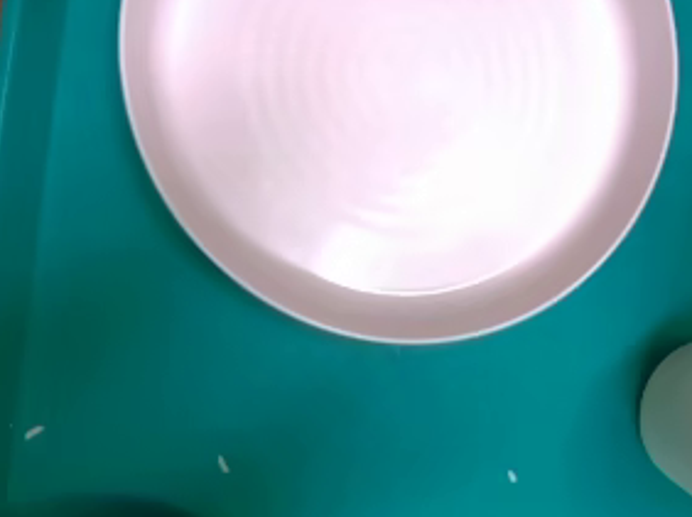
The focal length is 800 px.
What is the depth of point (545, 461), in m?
0.299
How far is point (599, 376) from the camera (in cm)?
30.2
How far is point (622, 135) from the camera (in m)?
0.288
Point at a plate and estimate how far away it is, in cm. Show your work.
Pixel: (403, 47)
Edges: (128, 109), (673, 109)
Span in the image = 673 − 128 = 545 px
Physical span ≈ 18.5 cm
Depth = focal length × physical span ÷ span in the image = 800 × 18.5 ÷ 545 = 27.2 cm
